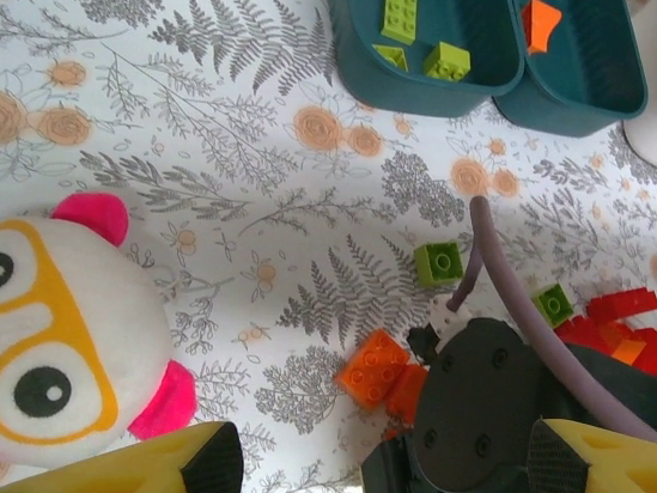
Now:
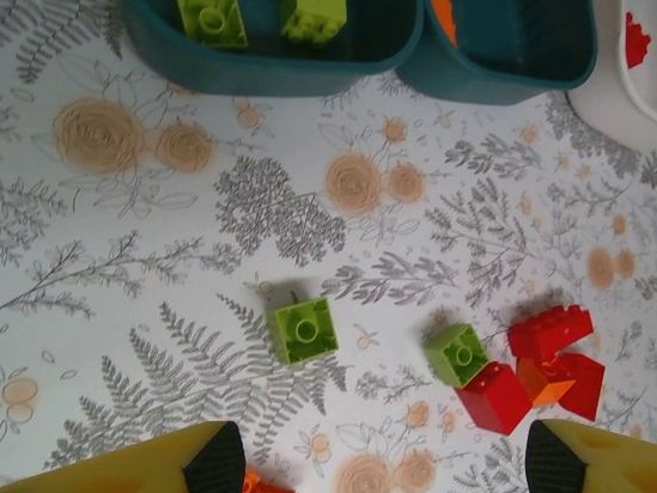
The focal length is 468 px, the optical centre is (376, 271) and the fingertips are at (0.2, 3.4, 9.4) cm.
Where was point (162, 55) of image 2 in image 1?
[361, 79]
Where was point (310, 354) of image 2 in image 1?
[446, 277]
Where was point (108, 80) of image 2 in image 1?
[324, 97]
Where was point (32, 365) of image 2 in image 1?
[273, 258]
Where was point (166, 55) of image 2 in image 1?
[369, 78]
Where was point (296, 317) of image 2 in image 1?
[436, 251]
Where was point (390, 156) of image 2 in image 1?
[494, 163]
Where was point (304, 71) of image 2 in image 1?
[452, 88]
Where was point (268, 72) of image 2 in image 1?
[426, 89]
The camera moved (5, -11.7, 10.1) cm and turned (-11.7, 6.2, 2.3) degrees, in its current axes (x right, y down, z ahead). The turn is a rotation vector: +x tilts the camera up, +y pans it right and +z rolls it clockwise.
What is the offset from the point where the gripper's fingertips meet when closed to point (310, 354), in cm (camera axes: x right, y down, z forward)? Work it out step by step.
In image 1: (446, 277)
Lens distortion: small
Without the rotation = (446, 277) rotated by (11.7, -6.2, -2.3) degrees = (394, 179)
Disparity in y = 179 − 354 = -175 px
Pixels from centre = 179 − 271 = -92 px
Depth = (focal length × move down − pixels from centre × move ahead) ÷ disparity = (468 × (-11.7) − (-92) × 10.1) ÷ (-175) = (-5475.6 − (-929.2)) ÷ (-175) = -4546.4 ÷ (-175) = 26.0 cm
Right of the camera = (x − centre x) × depth ÷ focal length = (310 − 376) × 26.0 ÷ 468 = -3.7 cm
Down from the camera = (y − centre y) × depth ÷ focal length = (354 − 271) × 26.0 ÷ 468 = 4.6 cm
From the fingertips = (right, down, depth) − fingertips = (-3.7, 4.6, 26.0) − (0.2, 3.4, 9.4) = (-3.9, 1.2, 16.6) cm
Would closing now pinch that exact spot? no
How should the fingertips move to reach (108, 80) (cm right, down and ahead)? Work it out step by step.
In image 1: (324, 97)
Lens distortion: small
Without the rotation = (324, 97) rotated by (11.7, -6.2, -2.3) degrees = (253, -24)
Disparity in x = 253 − 108 = 145 px
Pixels from centre = 253 − 376 = -123 px
Depth = (focal length × move right − pixels from centre × move ahead) ÷ disparity = (468 × 5 − (-123) × 10.1) ÷ 145 = (2340 − (-1242.3)) ÷ 145 = 3582.3 ÷ 145 = 24.7 cm
Right of the camera ≈ -14.3 cm
Down from the camera ≈ -10.2 cm
From the fingertips = (right, down, depth) − fingertips = (-14.3, -10.2, 24.7) − (0.2, 3.4, 9.4) = (-14.5, -13.6, 15.3) cm
Would closing now pinch that exact spot? no
